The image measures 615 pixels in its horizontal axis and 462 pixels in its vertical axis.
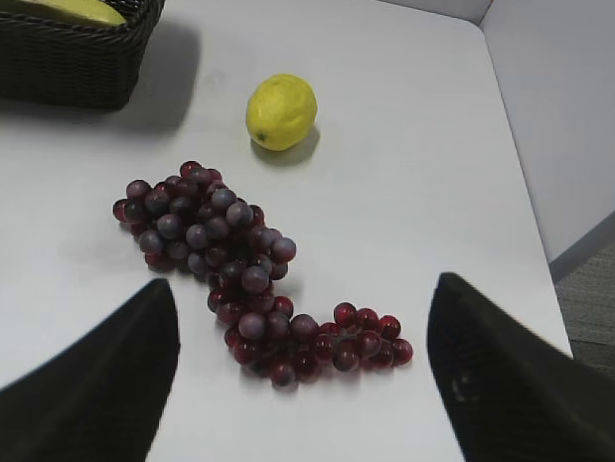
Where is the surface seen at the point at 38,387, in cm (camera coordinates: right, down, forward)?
(-4.1, 2.4, 7.5)

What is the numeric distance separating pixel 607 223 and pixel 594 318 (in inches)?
37.96

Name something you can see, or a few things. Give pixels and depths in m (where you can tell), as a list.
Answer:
- grapes (241, 263): 0.317 m
- basket (73, 64): 0.378 m
- banana (67, 7)
- lemon (281, 112): 0.397 m

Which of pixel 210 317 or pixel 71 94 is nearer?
pixel 210 317

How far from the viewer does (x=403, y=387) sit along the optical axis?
0.328m

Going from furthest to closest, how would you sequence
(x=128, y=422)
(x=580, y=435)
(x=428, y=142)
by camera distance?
(x=428, y=142)
(x=128, y=422)
(x=580, y=435)

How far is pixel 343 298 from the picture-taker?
0.358 m

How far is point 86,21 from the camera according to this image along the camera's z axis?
390mm

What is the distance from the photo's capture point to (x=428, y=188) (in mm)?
431

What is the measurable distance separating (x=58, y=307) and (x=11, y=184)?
0.117m

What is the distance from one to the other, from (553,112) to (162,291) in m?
0.436

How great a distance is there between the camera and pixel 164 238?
1.091 ft

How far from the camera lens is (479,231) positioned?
411 millimetres

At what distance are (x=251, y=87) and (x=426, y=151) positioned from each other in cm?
18.2

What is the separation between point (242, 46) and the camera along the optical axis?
20.42 inches

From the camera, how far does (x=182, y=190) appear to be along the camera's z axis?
1.104 feet

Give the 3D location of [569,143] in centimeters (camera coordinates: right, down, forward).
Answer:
(22.3, -7.4, 41.3)
